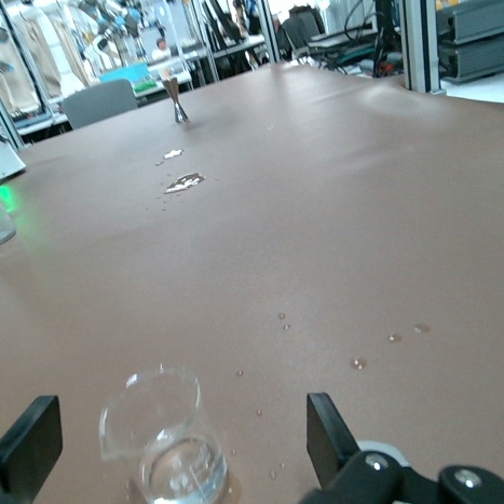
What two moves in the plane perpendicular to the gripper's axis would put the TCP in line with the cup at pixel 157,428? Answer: To center the cup at pixel 157,428 on the tool axis, the gripper moves 2.3 cm to the left and 6.4 cm down.
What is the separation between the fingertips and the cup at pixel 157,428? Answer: The fingertips are 11.1 cm from the cup at pixel 157,428.
